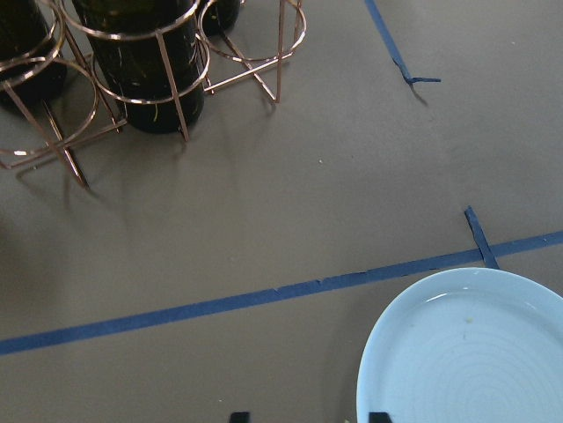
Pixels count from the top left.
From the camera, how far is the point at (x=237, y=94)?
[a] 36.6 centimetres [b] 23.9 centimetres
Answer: a
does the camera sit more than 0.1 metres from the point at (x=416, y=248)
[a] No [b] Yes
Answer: b
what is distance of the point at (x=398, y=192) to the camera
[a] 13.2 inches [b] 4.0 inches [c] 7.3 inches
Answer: a
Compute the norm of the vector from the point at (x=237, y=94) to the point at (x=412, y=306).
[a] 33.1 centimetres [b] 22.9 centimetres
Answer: b
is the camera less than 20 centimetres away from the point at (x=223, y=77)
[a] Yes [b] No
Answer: b
